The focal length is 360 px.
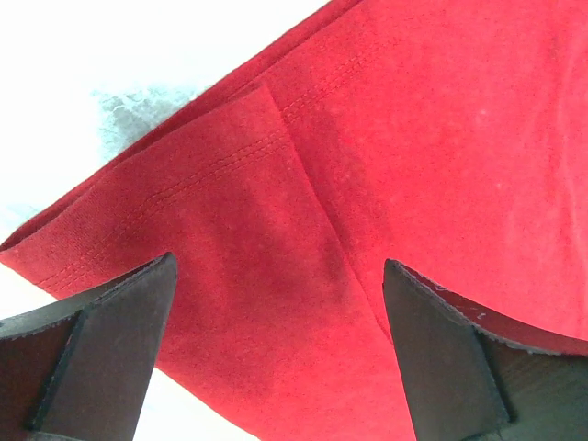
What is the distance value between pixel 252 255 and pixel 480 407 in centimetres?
12.6

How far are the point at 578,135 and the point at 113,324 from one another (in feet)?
0.861

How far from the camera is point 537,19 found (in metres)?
0.172

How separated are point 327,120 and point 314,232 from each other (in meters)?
0.057

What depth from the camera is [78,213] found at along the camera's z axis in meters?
0.146

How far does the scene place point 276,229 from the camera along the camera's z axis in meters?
0.178

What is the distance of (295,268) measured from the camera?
0.630ft

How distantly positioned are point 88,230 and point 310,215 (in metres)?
0.100

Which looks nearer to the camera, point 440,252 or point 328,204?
point 328,204

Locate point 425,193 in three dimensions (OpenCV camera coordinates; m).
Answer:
(0.073, -0.016, 0.197)

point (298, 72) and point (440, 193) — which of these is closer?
point (298, 72)

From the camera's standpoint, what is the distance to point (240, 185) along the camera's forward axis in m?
0.162

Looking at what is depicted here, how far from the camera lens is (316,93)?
0.155 meters

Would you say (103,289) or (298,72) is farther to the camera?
(298,72)

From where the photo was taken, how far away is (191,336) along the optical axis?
190mm

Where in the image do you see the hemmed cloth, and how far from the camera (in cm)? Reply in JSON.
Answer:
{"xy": [303, 230], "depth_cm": 18.3}

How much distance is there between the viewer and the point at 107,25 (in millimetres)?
123

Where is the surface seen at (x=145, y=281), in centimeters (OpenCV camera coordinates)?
(-4.9, 2.0, 12.0)
